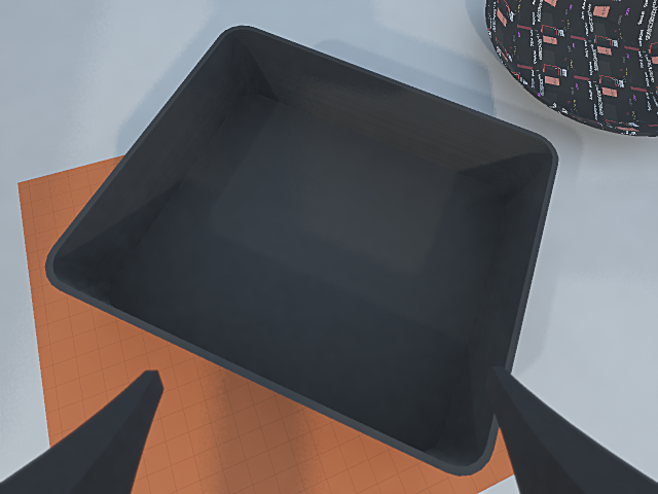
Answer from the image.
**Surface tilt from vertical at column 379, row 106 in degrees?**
0°

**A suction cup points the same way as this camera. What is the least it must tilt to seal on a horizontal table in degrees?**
22°

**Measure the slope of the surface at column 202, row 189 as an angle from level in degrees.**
0°

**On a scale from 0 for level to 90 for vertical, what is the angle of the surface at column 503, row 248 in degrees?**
90°

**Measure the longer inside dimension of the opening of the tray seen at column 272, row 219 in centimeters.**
26.0 cm

